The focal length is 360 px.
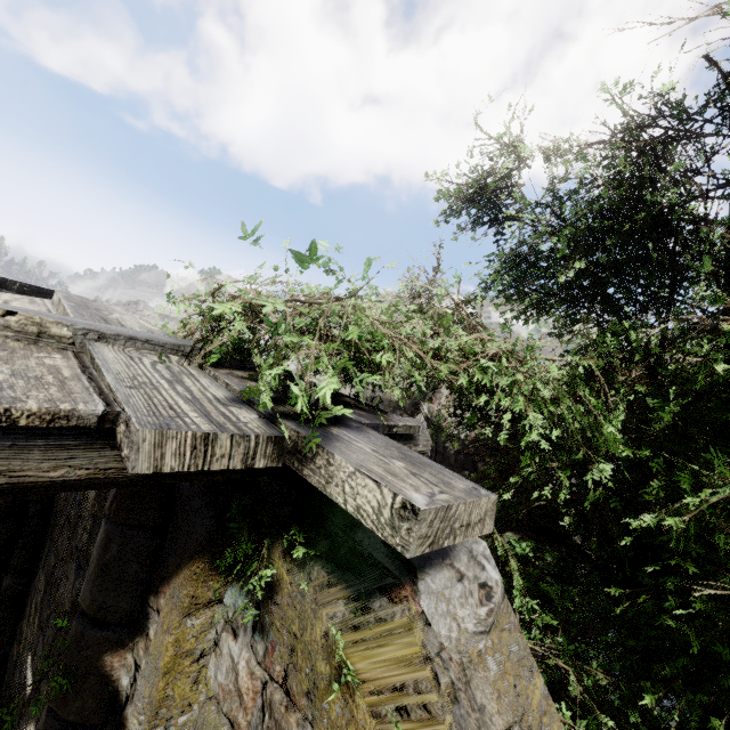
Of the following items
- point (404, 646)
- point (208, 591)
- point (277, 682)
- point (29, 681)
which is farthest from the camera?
point (29, 681)

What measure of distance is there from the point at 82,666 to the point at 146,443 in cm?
258

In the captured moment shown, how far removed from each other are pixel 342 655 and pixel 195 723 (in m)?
1.48

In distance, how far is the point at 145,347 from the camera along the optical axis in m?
2.23

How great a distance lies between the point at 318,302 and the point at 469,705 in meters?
2.09

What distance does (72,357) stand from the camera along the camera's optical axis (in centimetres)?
186

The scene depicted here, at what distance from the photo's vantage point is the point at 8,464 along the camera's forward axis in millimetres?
1126

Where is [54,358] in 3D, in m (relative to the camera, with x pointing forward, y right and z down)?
(1.74, -1.48, -0.03)

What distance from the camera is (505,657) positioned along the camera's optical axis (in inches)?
69.8

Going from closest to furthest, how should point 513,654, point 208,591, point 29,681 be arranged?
point 513,654 < point 208,591 < point 29,681

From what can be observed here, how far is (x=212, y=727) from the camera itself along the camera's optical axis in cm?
228

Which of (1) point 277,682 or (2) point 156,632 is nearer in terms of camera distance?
(1) point 277,682

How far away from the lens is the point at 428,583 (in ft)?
5.86

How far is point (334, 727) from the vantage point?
5.90 feet

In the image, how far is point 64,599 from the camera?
444 cm

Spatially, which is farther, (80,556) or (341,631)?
(80,556)

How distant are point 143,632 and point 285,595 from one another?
1.16 meters

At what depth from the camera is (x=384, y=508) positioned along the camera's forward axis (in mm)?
1148

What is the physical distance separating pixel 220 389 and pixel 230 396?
11 centimetres

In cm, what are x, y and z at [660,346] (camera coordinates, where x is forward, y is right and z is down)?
(436, 353, -22)

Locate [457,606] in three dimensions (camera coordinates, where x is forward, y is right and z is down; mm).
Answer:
(1768, 450, 1168)

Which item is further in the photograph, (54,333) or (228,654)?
(228,654)

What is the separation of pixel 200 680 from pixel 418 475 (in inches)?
101
